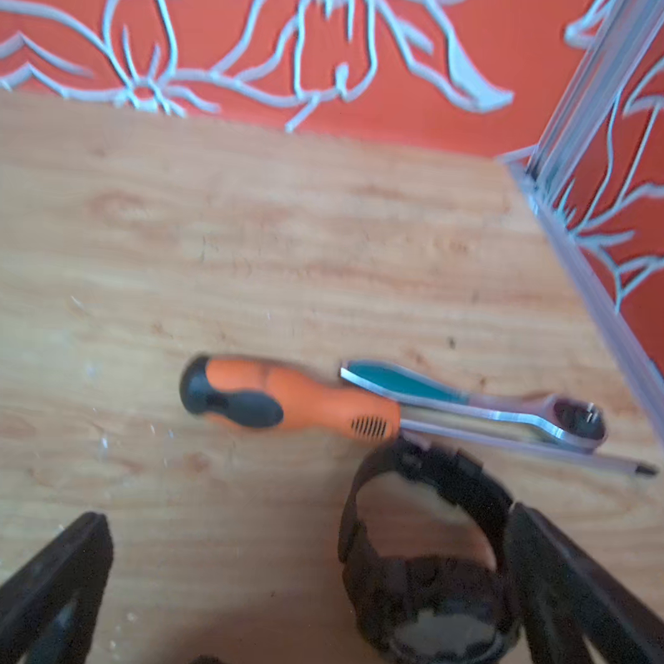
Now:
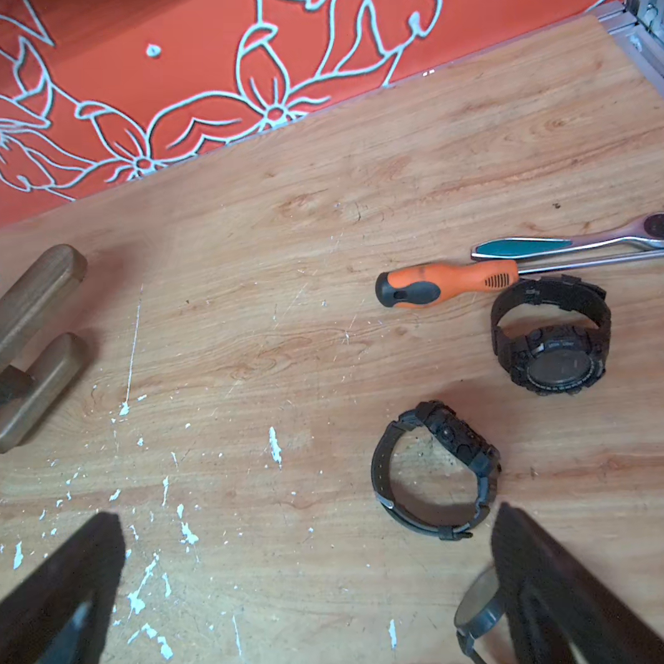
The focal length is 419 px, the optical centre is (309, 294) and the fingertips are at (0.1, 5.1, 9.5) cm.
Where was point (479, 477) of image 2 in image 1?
out of view
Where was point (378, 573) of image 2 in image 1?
out of view
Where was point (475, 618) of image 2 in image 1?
out of view
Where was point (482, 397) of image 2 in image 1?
[296, 646]
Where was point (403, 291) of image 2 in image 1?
[225, 396]
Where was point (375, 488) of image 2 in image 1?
out of view
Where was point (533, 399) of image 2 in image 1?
out of view
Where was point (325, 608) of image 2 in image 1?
out of view
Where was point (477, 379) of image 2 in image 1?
[298, 598]
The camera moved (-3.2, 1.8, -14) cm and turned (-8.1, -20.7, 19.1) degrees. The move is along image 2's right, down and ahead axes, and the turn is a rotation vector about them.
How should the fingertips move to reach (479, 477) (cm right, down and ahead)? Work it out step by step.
Match in image 1: out of view, so can't triangulate
Depth by eye ≈ 24.5 cm
Right of the camera ≈ 9.9 cm
Down from the camera ≈ 10.0 cm
Offset = (right, down, depth) - fingertips = (9.9, 10.0, 24.5) - (0.1, 5.1, 9.5) = (9.8, 4.9, 15.0) cm
Would closing now pinch that exact spot? no
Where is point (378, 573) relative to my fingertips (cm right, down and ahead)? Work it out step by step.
Match in image 1: out of view, so can't triangulate
Depth by eye ≈ 27.0 cm
Right of the camera ≈ 4.4 cm
Down from the camera ≈ 16.8 cm
Offset = (right, down, depth) - fingertips = (4.4, 16.8, 27.0) - (0.1, 5.1, 9.5) = (4.3, 11.7, 17.5) cm
Would closing now pinch that exact spot? no
